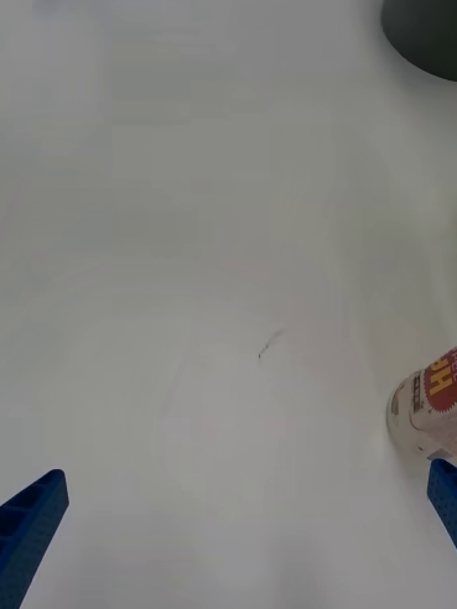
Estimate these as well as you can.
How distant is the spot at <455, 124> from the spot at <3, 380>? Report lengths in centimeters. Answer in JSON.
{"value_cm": 43.6}
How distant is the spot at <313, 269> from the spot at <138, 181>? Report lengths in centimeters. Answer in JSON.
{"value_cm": 15.1}
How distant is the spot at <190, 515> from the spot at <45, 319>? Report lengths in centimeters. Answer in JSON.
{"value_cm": 15.6}
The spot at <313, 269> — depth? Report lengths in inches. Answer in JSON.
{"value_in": 14.8}
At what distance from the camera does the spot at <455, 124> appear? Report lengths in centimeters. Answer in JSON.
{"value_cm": 45.3}
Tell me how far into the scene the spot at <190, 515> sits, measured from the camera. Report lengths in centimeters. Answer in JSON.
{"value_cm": 28.6}
